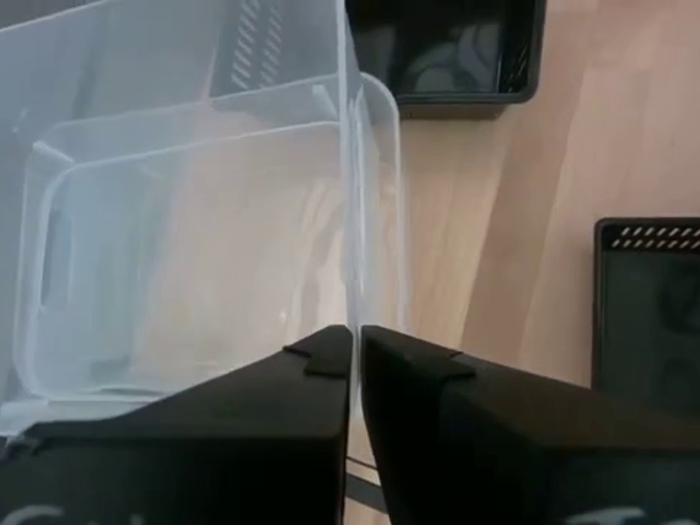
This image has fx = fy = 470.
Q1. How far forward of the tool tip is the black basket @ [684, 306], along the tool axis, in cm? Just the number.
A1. 20.4

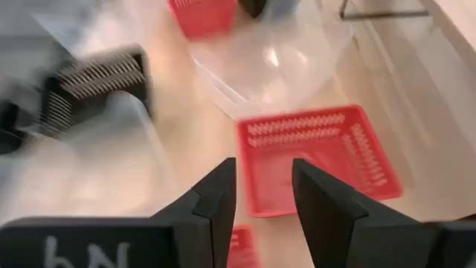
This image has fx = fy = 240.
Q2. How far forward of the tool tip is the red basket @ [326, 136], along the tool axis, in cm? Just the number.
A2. 21.6

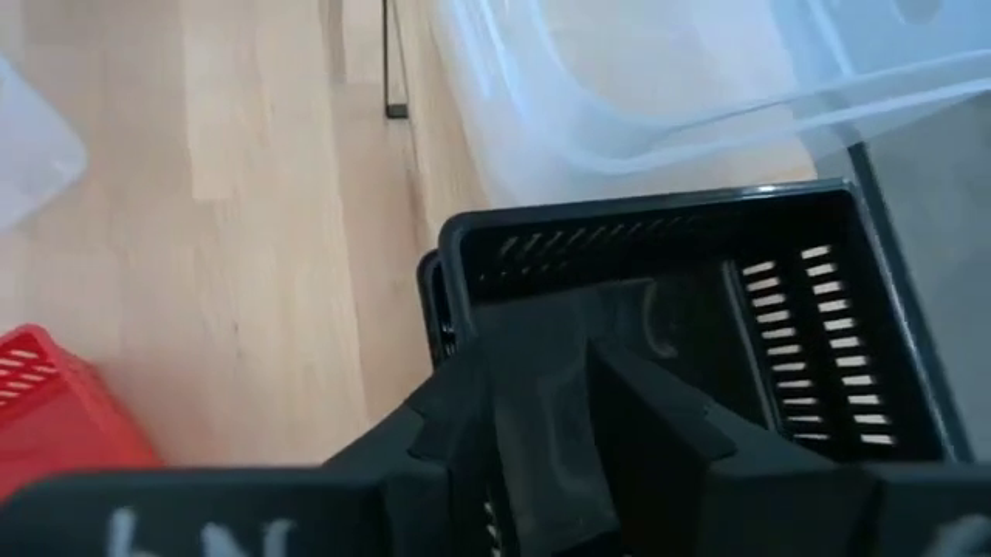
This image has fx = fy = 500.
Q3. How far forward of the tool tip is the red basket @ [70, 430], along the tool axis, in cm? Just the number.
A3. 14.4

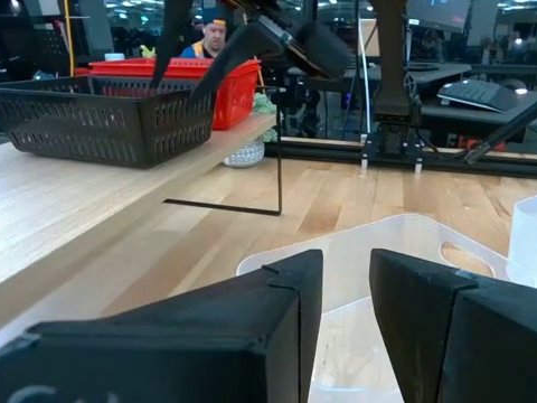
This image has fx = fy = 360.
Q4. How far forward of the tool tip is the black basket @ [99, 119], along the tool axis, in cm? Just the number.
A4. 15.7

